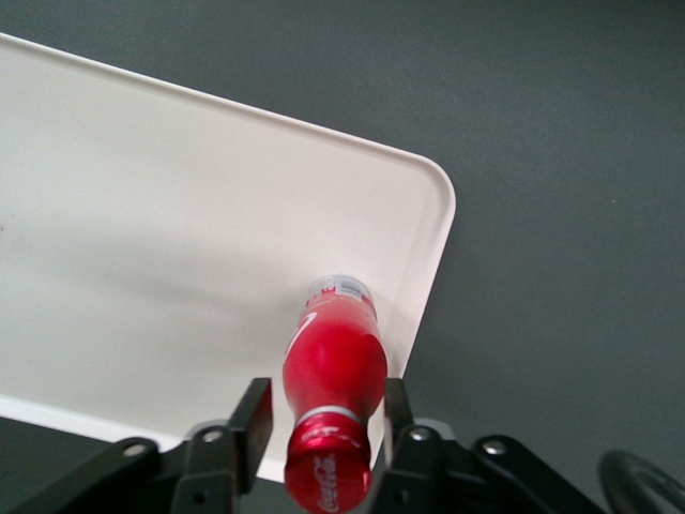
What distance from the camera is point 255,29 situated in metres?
0.268

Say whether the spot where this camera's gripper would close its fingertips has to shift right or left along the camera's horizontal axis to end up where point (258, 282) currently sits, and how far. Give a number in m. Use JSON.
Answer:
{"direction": "left", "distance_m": 0.053}

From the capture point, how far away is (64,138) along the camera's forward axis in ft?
0.899

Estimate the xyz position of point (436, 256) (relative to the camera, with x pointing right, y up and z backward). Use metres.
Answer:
(0.063, 0.001, -0.292)

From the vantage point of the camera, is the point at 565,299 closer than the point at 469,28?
No

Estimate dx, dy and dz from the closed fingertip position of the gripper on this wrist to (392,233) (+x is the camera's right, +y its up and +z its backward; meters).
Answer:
(0.041, 0.070, -0.134)

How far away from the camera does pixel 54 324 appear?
29.3 cm

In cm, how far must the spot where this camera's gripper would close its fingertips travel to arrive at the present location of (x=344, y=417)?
2.7

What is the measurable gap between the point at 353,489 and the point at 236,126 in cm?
23.3

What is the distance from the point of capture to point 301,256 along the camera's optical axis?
0.290 metres

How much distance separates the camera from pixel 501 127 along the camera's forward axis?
0.919 feet

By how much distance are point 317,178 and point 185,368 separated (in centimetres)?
16.8

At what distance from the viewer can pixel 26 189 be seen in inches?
10.96

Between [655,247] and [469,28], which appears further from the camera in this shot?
[655,247]

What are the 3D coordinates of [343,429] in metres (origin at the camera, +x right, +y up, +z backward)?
(-0.001, -0.051, -0.123)

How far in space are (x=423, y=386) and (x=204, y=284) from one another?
176mm

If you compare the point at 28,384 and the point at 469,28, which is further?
the point at 28,384

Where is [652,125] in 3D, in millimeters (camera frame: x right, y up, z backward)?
(211, 91, -283)

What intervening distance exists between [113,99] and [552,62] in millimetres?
294

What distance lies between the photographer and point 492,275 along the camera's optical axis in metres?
0.296

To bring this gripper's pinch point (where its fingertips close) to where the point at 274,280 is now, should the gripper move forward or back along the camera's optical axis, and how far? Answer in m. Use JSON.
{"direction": "forward", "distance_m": 0.137}

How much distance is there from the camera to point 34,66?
26.7cm

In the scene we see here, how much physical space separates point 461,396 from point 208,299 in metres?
0.200

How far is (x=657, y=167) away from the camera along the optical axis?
287mm

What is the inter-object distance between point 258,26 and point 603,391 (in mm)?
361
